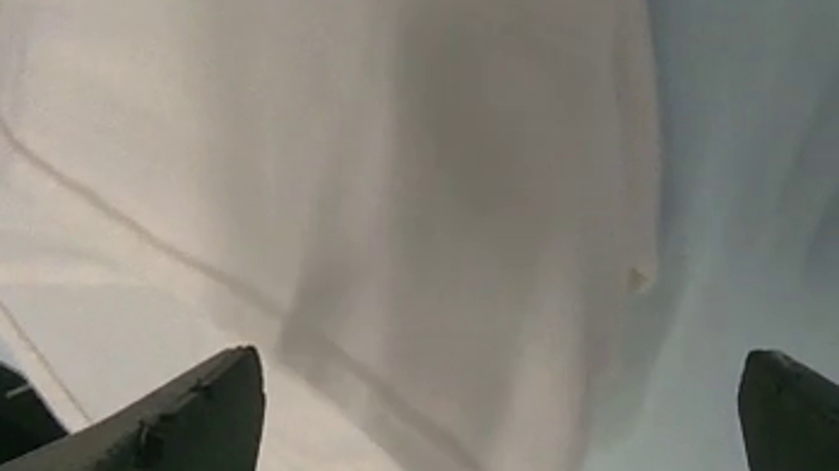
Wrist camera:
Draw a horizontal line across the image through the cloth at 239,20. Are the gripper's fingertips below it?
yes
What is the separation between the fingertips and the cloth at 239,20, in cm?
8.3 centimetres
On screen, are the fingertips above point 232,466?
yes
